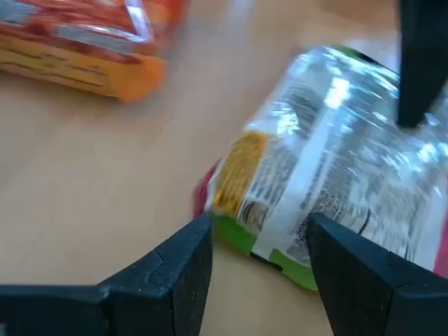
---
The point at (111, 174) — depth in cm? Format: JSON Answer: {"value_cm": 15.3}
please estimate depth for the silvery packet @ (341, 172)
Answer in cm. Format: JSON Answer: {"value_cm": 12.7}
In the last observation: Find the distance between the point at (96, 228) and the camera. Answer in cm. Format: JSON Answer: {"value_cm": 13.7}
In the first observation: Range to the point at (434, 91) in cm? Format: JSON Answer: {"value_cm": 12.8}
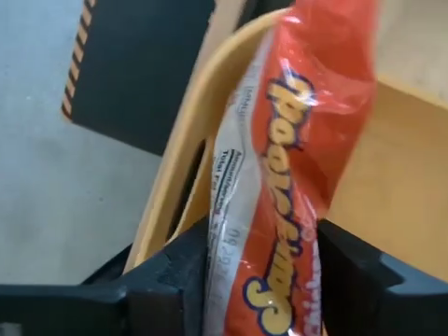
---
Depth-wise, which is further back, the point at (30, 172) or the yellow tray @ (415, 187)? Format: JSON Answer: {"value": "point at (30, 172)"}
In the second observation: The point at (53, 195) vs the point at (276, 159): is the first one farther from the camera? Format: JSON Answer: {"value": true}
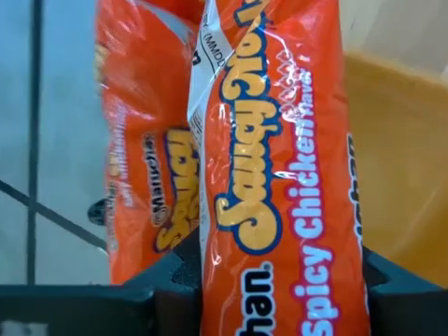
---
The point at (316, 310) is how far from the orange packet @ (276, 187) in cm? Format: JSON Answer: {"value_cm": 2.5}
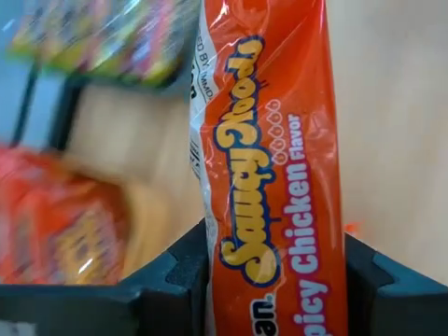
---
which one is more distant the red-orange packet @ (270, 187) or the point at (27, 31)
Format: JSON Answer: {"value": "point at (27, 31)"}
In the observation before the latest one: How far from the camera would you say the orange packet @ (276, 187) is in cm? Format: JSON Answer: {"value_cm": 6.2}
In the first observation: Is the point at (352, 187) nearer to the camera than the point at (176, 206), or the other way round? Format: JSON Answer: {"value": "point at (352, 187)"}
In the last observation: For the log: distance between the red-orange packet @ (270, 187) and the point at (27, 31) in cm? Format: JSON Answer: {"value_cm": 37.3}
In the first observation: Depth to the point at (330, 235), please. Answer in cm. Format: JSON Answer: {"value_cm": 8.4}
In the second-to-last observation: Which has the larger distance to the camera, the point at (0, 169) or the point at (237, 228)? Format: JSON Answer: {"value": "point at (0, 169)"}
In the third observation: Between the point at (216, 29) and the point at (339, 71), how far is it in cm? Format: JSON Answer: {"value_cm": 3.4}
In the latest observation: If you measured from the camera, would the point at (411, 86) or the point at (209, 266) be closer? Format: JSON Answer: {"value": "point at (209, 266)"}
